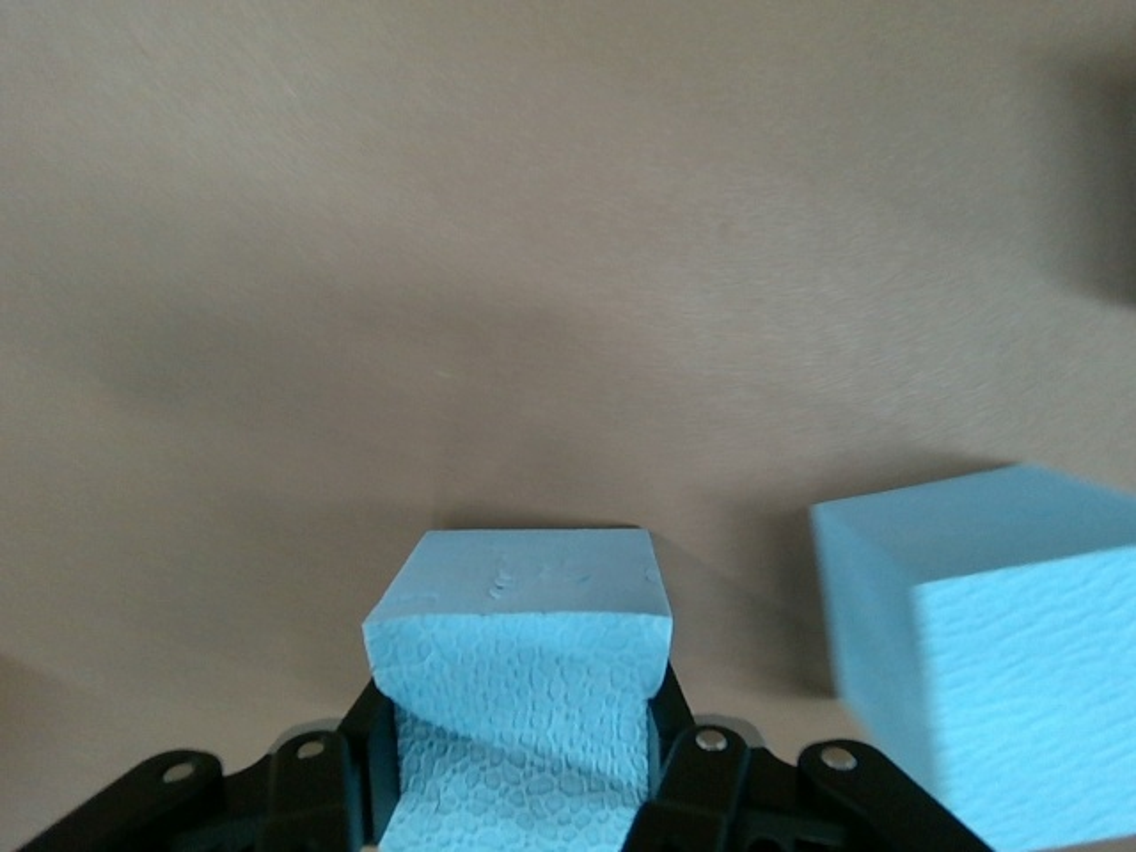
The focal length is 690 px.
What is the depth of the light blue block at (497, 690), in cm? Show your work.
True span ≈ 5.0 cm
Edge pixels: (386, 692), (658, 689)
Apparent span = √((658 - 386)² + (692 - 689)²) = 272 px
Distance from the camera = focal length · true span / apparent span = 690 · 5.0 / 272 = 12.7 cm
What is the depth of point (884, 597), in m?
0.149
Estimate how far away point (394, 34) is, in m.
0.171
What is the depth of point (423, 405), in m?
0.184
